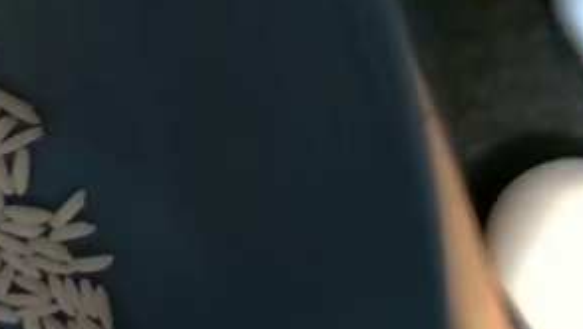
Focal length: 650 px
Estimate how far the surface at (377, 94) lies from the surface at (40, 268) in the physical scene.
5.4 centimeters
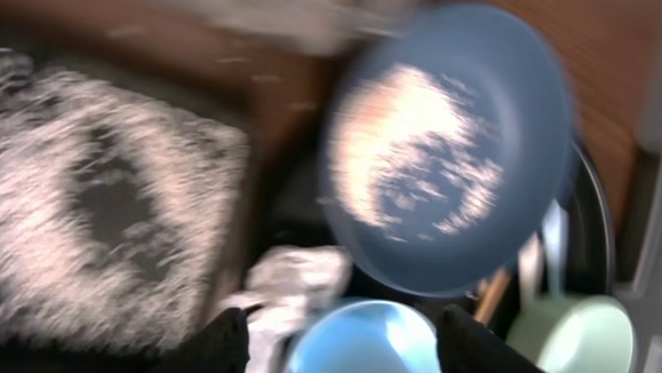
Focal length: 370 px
Estimate how far the surface at (518, 219) lies from the surface at (159, 66) in the physical scene.
29.2 centimeters
